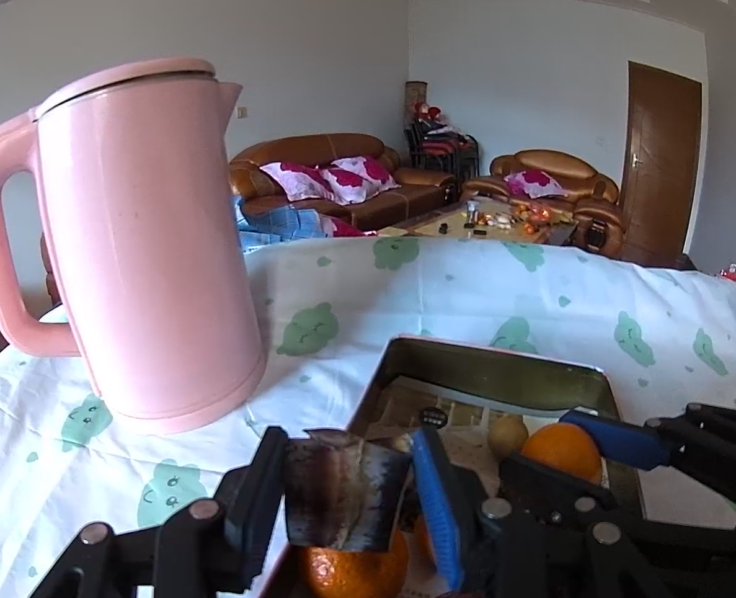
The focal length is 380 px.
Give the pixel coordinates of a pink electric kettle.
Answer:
[144, 252]

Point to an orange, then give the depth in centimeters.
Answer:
(352, 575), 11.0 centimeters

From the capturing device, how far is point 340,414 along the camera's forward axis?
9.52 inches

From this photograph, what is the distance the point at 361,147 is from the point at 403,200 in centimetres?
87.4

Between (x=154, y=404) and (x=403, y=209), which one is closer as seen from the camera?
(x=154, y=404)

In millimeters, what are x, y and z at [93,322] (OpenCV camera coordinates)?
(-168, 10, 188)

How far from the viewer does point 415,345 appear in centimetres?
24.8

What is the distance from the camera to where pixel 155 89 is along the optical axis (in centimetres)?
15.5

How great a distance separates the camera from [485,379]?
245 millimetres

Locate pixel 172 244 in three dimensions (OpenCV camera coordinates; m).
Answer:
(-0.112, -0.034, 0.197)

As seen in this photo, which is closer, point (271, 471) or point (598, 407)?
point (271, 471)

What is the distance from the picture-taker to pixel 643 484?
17.5 centimetres

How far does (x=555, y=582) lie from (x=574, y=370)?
0.186 metres

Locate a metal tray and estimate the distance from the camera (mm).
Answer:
(492, 361), 236 mm

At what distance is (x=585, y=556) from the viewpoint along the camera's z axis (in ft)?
0.185

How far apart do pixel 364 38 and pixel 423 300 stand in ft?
13.510

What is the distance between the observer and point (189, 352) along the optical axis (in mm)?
217

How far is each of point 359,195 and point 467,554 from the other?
267.3 cm

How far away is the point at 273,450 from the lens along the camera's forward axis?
9.8 cm

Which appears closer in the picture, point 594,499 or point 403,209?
point 594,499
